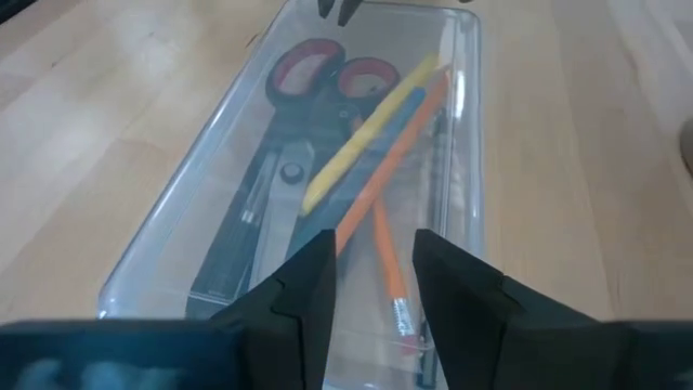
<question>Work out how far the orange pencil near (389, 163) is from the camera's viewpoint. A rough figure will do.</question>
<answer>7 in.</answer>
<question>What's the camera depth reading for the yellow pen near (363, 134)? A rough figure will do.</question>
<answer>8 in.</answer>
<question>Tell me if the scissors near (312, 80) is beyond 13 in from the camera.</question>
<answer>No.</answer>
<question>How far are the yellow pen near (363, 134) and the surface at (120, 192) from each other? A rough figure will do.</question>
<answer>5 in.</answer>
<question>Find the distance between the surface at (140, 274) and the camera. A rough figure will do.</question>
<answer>6 in.</answer>
